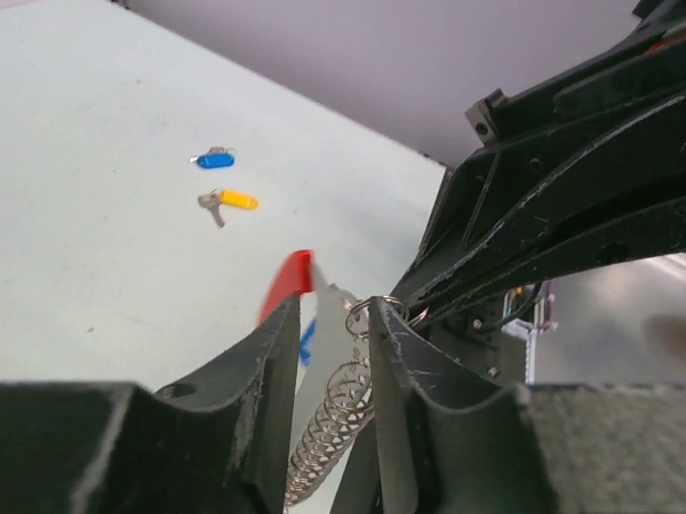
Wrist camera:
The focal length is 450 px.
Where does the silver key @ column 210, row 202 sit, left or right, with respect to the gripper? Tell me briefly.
Left, I think.
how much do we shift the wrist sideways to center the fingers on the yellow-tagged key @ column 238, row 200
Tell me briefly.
Close to 11.8 cm left.
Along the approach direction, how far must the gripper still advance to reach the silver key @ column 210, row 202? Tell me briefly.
Approximately 30.1 cm.
